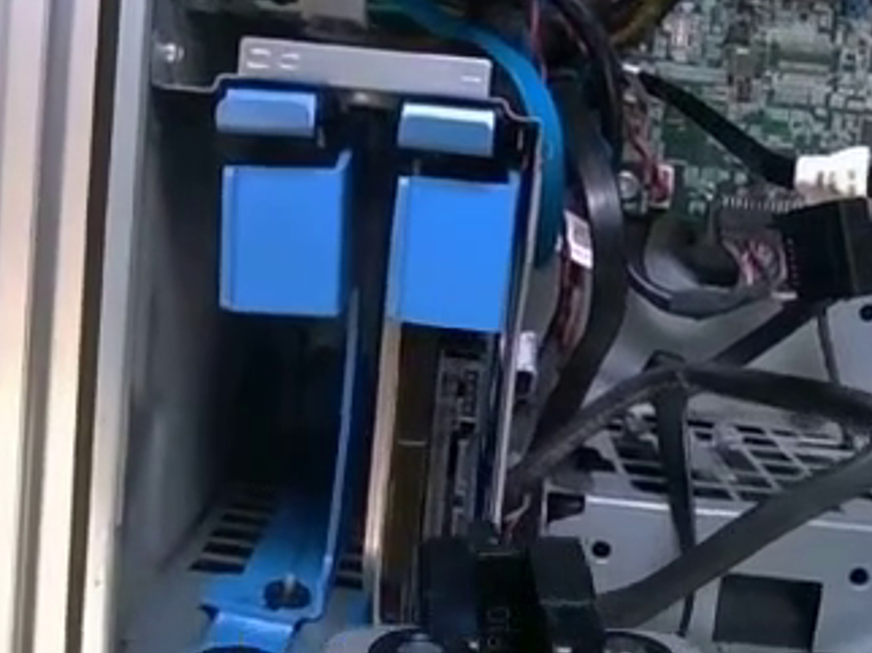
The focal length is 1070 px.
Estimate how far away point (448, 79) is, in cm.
18.5
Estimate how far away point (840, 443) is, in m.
0.317
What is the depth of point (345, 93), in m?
0.191
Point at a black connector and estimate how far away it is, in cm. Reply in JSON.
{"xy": [830, 242], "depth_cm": 14.9}
